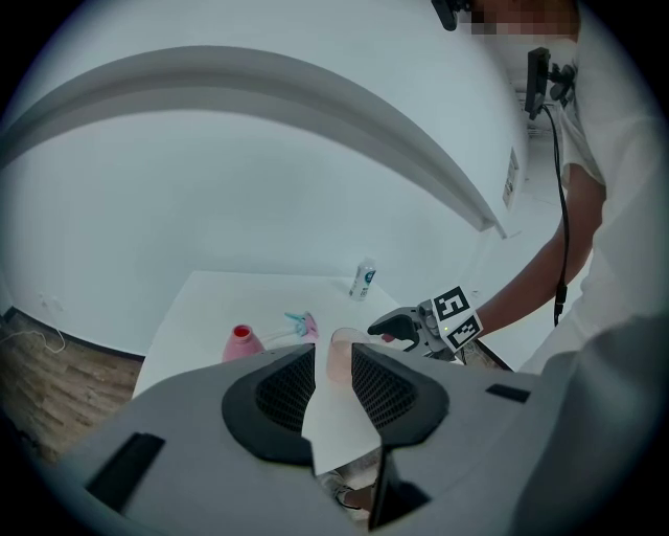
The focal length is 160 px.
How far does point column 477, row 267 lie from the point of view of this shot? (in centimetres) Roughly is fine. 159 cm
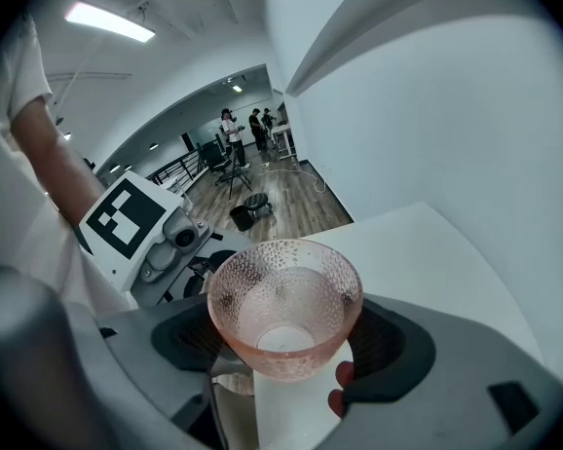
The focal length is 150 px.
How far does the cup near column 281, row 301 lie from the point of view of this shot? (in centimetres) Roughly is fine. 9 cm
